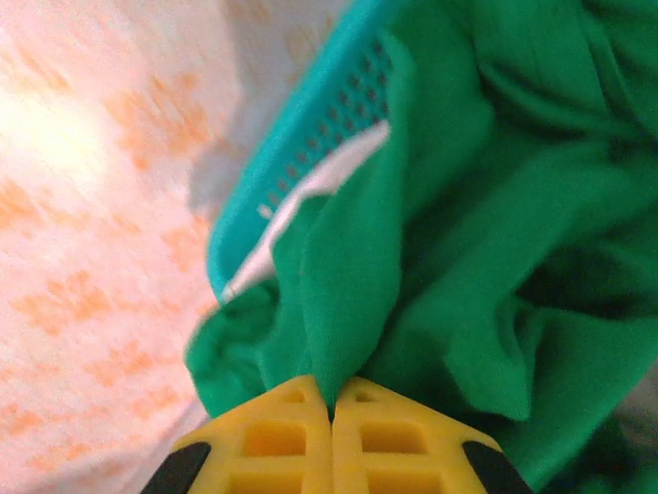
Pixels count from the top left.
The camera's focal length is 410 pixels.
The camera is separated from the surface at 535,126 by 171 millimeters.
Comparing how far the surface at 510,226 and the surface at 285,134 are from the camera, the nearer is the surface at 510,226.
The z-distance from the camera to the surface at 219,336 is 207 millimeters.
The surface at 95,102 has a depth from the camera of 183 millimeters.
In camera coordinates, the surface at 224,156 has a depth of 240 millimeters.
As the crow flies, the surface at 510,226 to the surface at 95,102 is 183 millimeters.
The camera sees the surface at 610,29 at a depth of 159 millimeters.
